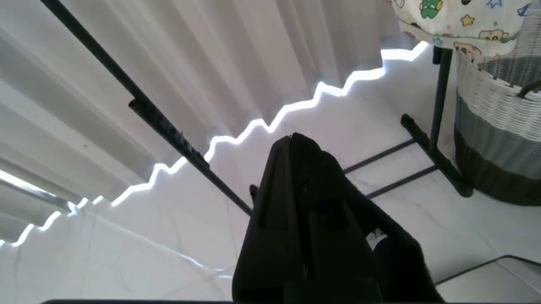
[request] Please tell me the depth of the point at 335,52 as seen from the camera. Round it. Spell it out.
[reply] One hundred twenty-four centimetres.
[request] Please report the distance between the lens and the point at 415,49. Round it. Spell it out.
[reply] One hundred thirty-five centimetres.
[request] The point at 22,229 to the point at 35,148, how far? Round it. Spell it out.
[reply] Seventy-three centimetres.
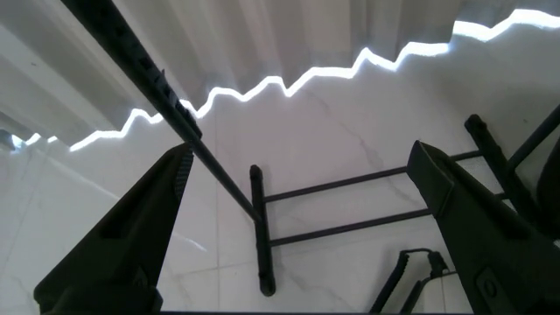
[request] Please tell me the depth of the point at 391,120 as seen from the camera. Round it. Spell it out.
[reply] Ninety-seven centimetres.
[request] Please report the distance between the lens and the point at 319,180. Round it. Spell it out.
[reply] Ninety-one centimetres.
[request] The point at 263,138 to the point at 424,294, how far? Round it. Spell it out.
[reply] Sixty-seven centimetres.
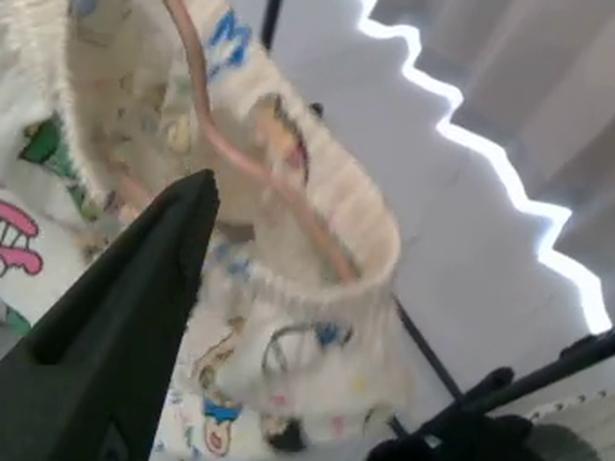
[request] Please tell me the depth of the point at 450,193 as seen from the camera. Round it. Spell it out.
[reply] One hundred thirty-six centimetres.
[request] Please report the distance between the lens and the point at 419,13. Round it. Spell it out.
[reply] One hundred fifty centimetres.
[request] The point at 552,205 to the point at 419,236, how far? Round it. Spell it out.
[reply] Thirty-six centimetres.
